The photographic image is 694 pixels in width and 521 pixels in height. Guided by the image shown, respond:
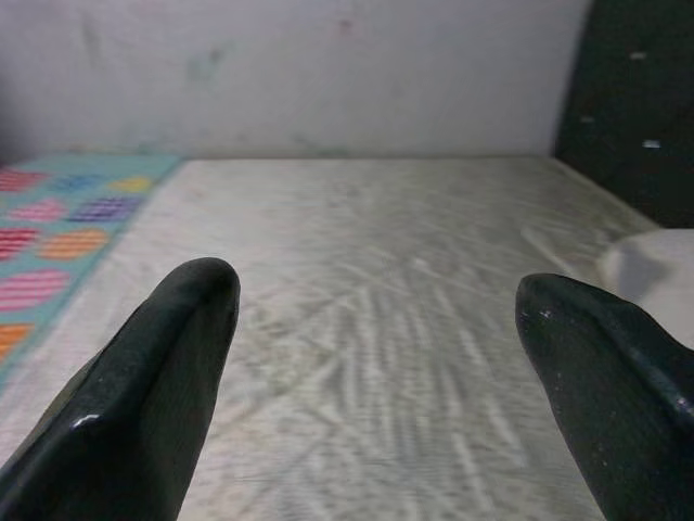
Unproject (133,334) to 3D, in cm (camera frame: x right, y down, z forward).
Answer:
(-3.4, 1.2, 6.9)

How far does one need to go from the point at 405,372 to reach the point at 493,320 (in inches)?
7.81

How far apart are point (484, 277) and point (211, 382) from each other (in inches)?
31.60

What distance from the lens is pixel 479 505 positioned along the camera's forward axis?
0.463 meters

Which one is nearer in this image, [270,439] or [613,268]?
[270,439]

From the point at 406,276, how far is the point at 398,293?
0.061 m

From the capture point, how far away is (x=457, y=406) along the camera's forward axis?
1.885 feet

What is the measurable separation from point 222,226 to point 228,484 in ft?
2.084

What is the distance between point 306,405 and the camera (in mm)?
574

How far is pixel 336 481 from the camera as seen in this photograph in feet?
1.587

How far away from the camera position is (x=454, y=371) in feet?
2.061

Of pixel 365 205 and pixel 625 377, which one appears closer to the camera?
pixel 625 377

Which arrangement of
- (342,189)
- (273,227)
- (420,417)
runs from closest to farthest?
(420,417) < (273,227) < (342,189)

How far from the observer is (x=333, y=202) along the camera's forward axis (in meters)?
1.129

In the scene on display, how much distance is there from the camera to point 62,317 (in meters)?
0.725

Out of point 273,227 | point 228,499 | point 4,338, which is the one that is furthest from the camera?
point 273,227

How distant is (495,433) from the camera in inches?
21.23

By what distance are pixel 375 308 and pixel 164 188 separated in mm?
752

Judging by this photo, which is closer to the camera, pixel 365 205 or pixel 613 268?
pixel 613 268

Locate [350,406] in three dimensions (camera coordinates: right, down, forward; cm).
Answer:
(-0.3, 18.9, 57.2)

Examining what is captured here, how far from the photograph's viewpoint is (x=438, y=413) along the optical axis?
565 millimetres

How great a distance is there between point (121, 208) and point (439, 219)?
0.770 meters

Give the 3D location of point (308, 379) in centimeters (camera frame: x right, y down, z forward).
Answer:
(-6.2, 16.5, 61.3)
